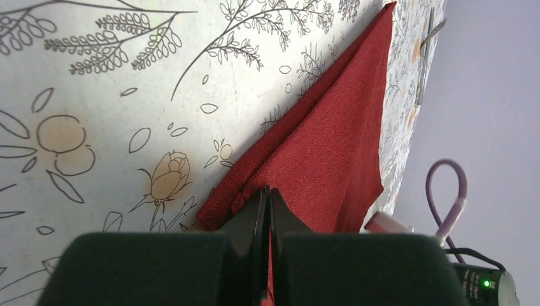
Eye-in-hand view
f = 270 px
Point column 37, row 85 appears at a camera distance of 63mm.
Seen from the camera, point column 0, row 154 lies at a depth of 61mm.
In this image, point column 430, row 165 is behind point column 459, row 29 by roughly 103mm.
